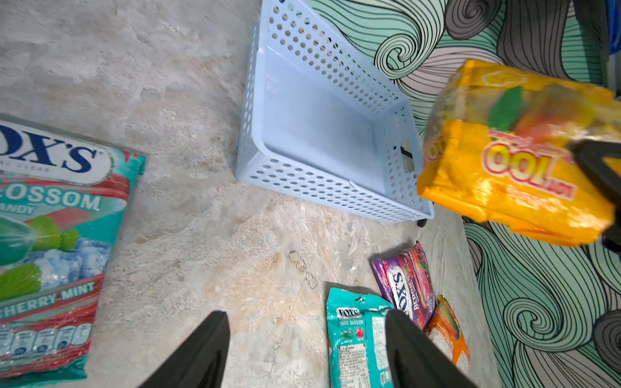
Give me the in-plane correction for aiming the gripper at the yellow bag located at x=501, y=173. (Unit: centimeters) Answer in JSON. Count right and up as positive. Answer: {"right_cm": 16.7, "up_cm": 2.1}
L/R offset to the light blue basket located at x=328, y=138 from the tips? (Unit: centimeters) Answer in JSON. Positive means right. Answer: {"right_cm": 3.9}
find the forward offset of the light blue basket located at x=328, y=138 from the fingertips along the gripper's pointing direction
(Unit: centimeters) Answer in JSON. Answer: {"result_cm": 32.7}
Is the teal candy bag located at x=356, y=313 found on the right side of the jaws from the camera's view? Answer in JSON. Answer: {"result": true}
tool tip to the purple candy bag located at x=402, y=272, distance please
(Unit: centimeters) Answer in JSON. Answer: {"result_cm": 32.8}
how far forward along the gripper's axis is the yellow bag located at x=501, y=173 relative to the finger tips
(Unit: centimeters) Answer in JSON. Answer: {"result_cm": 11.3}
